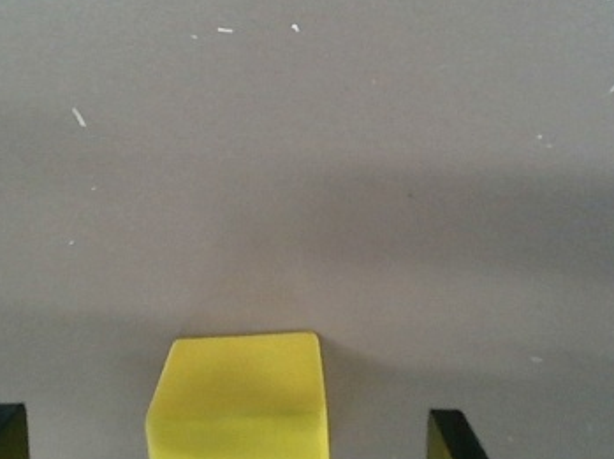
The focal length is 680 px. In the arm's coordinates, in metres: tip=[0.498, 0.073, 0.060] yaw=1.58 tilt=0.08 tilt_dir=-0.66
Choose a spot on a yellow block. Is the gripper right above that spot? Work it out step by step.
Yellow block: at (236, 426)
Going straight down, the gripper lands at: (253, 324)
Gap right in the image: about -0.001 m
Gap up in the image: about -0.011 m
Image right, in the arm's axes = (cos(yaw), sin(yaw)) = (cos(1.58), sin(1.58)) = (-0.009, 1.000)
Image up, in the arm's axes = (-sin(yaw), cos(yaw)) = (-1.000, -0.009)
Move = gap right * image right + gap up * image up = -0.001 * (-0.009, 1.000) + (-0.011) * (-1.000, -0.009) = (0.011, -0.001) m
New position = tip + move = (0.498, 0.073) + (0.011, -0.001) = (0.509, 0.072) m
Length of the move = sqrt(0.011^2 + (-0.001)^2) = 0.011 m
Lined up (within 0.02 m)? 0.011 < 0.02, so yes
